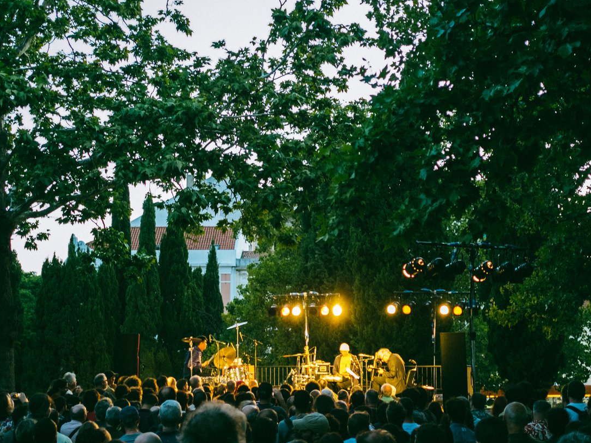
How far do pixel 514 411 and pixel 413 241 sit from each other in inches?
98.9

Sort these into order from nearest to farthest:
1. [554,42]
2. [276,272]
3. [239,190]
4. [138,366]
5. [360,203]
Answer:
[554,42]
[360,203]
[239,190]
[138,366]
[276,272]

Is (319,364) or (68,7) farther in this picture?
(319,364)

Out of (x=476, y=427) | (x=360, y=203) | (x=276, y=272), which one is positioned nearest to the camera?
(x=476, y=427)

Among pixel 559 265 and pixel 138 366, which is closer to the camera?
pixel 138 366

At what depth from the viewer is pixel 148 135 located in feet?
45.6

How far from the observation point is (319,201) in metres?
15.0

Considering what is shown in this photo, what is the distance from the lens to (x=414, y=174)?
901 cm

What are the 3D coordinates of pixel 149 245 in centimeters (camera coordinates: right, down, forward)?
(-832, 134, 4886)

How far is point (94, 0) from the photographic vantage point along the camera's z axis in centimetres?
1628

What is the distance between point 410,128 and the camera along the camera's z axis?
8633 mm

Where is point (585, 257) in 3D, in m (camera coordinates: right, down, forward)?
(7.60, 0.94, 22.63)

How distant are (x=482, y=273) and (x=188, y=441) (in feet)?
50.4

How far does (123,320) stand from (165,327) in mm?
2399

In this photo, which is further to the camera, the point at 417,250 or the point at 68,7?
the point at 417,250

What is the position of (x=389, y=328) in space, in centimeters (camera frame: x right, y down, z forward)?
(373, 422, 3417)

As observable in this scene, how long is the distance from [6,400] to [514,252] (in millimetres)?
16855

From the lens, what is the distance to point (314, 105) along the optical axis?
51.5 ft

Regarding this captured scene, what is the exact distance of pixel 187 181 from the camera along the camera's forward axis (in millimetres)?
14571

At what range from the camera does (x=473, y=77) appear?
27.3 feet

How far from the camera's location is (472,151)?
8117mm

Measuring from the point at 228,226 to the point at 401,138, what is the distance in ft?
25.7

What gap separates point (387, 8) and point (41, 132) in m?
6.45
